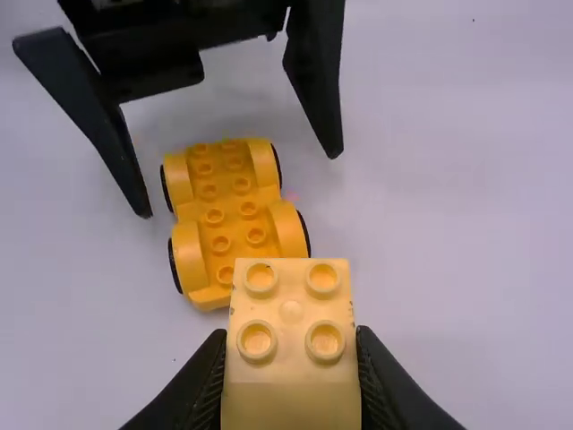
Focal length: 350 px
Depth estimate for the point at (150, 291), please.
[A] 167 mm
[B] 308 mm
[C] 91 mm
A
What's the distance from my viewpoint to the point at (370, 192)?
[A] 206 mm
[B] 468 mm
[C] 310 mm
A
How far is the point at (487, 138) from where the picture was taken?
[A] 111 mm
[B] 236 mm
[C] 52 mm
B
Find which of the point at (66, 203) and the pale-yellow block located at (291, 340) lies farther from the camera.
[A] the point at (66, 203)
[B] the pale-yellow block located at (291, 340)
A
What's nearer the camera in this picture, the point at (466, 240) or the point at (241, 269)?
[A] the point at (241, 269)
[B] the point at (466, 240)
A
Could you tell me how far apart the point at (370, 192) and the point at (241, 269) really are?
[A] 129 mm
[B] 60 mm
A
